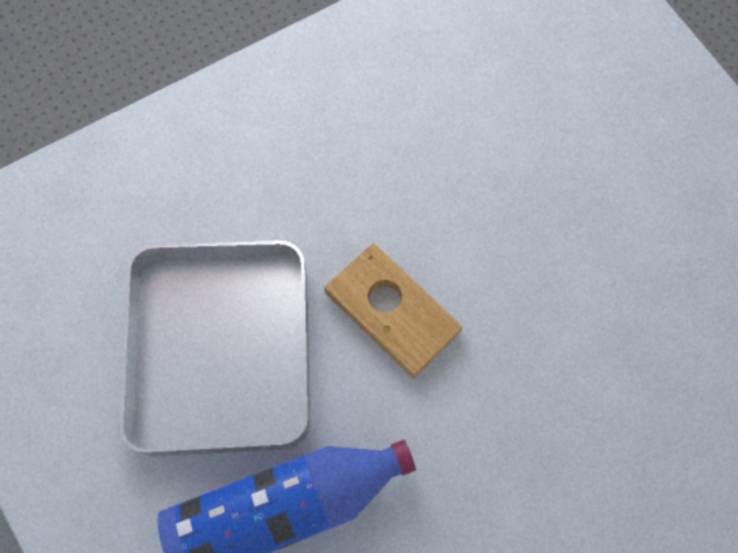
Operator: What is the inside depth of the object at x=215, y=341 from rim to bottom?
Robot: 3 cm
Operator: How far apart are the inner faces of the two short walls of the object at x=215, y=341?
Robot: 19 cm
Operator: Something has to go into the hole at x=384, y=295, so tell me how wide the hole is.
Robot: 3 cm
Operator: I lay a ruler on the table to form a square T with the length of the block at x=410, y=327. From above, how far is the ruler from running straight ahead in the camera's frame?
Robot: 46 degrees
